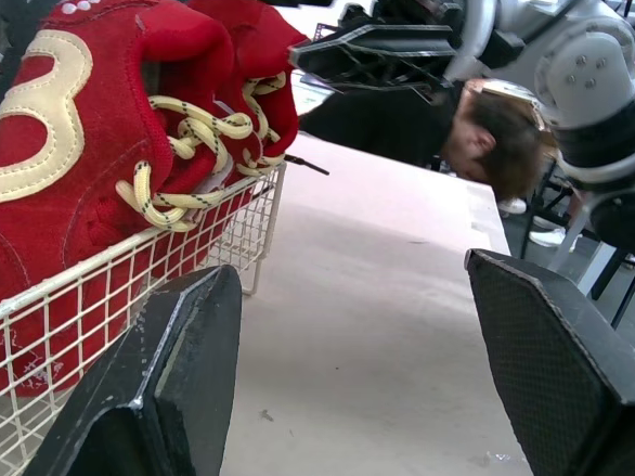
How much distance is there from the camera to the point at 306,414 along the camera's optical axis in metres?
0.224

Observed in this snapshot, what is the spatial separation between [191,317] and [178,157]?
11.6cm

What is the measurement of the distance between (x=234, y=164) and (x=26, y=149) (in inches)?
3.56

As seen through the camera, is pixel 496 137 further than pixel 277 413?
Yes

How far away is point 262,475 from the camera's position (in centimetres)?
18.9

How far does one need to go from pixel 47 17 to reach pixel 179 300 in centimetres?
13.6

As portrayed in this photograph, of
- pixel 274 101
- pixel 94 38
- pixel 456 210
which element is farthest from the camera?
pixel 456 210

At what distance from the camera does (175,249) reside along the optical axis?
0.202 m

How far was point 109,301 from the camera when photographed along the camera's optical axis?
0.172 metres

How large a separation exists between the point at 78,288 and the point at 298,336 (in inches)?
6.03

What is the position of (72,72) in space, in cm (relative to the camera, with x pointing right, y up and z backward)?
(-8.2, 5.6, -14.2)

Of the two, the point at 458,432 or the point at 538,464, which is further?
the point at 458,432

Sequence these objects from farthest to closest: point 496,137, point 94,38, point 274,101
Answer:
point 496,137 > point 274,101 > point 94,38

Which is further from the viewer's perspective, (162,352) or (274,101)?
(274,101)

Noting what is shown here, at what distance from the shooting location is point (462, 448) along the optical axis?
22.2 centimetres

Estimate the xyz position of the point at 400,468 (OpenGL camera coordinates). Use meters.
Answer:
(0.040, -0.112, -0.206)

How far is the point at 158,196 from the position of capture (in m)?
0.169

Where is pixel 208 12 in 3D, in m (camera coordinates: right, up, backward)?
(-0.048, 0.100, -0.189)

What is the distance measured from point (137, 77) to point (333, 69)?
0.241 feet

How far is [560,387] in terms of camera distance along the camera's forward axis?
0.066 m

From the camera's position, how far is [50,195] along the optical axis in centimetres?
14.8

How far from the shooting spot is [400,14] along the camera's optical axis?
7.72 inches

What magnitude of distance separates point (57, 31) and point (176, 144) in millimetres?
53
